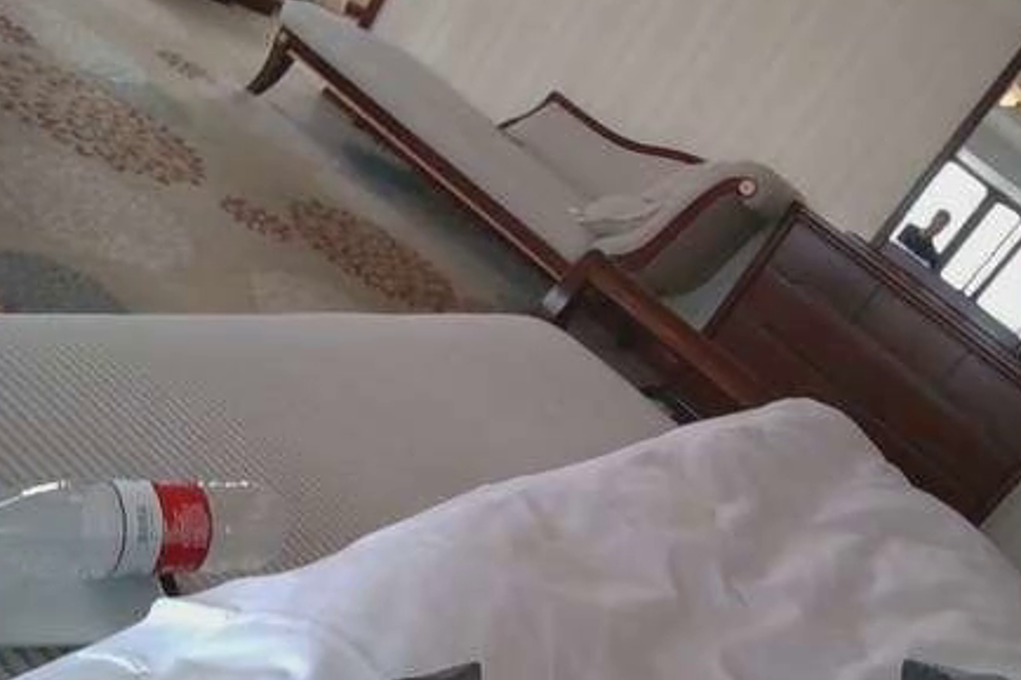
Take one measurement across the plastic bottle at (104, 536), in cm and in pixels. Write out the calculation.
Actual span ~ 5.9 cm
Edge pixels: (104, 483), (104, 577)
Span in pixels = 577 - 483 = 94 px
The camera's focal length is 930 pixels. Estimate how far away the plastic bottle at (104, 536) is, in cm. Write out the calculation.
Distance from the camera = focal length * actual span / span in pixels = 930 * 5.9 / 94 = 58.4 cm
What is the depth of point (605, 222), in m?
3.10
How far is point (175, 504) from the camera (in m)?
0.60
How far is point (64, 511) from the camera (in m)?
0.56
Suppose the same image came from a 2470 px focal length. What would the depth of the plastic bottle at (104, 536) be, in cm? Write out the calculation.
Distance from the camera = focal length * actual span / span in pixels = 2470 * 5.9 / 94 = 155.0 cm
